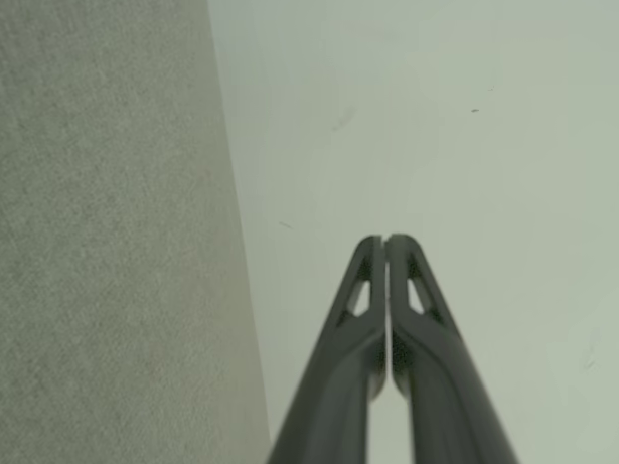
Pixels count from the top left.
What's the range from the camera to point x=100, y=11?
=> About 20.0 centimetres from the camera.
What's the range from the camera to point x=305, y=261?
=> About 74.5 centimetres from the camera.
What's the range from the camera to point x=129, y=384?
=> About 23.6 centimetres from the camera.
